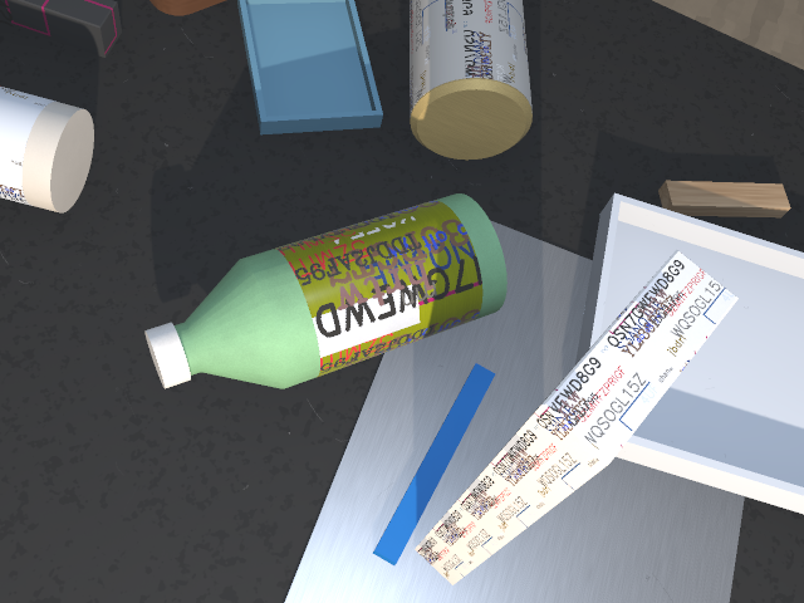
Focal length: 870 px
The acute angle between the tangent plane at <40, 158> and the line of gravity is 52°.
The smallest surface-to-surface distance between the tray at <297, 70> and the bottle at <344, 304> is 89 mm.
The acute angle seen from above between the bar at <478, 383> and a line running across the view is 62°.
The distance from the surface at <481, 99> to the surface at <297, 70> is 134 mm.
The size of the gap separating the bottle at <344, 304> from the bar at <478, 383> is 24 mm.
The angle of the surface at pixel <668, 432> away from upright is 90°.
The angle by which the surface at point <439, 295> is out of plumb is 41°.
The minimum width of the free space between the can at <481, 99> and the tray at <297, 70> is 19 mm.
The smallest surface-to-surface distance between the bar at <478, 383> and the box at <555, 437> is 5 mm.
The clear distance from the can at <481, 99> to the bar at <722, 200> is 102 mm.
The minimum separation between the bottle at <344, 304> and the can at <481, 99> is 58 mm.
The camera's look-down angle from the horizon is 61°.
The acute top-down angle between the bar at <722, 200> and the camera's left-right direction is 5°.
